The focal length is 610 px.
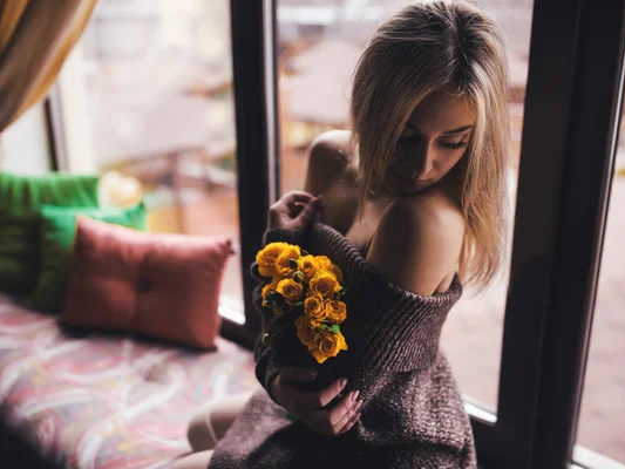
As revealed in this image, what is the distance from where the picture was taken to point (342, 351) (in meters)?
1.03

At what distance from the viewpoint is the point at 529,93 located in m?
1.15

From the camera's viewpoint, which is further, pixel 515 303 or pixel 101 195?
pixel 101 195

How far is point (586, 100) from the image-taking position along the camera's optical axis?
111 centimetres

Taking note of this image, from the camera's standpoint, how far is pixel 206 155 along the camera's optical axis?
228 centimetres

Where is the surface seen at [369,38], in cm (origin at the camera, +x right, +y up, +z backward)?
(9, 32, -98)

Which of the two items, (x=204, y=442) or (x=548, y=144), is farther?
(x=204, y=442)

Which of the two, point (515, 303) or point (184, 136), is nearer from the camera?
point (515, 303)

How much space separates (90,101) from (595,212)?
87.1 inches

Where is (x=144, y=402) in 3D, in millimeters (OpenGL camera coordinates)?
(-453, -454, -1634)

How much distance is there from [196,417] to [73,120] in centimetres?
172

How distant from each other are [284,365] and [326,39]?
100cm

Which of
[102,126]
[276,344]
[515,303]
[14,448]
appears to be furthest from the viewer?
[102,126]

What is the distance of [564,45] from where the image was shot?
3.56ft

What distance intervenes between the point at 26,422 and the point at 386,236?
118 cm

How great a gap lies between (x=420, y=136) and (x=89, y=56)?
210cm

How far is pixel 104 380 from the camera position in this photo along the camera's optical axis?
5.65ft

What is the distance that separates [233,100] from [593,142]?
1.01 meters

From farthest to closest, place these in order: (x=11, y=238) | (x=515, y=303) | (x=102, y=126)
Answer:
(x=102, y=126), (x=11, y=238), (x=515, y=303)

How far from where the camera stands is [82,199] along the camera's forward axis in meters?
2.25

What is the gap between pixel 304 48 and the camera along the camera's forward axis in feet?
5.72

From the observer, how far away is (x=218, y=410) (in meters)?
1.43

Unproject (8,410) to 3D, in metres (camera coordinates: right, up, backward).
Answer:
(-0.83, -0.48, -1.65)
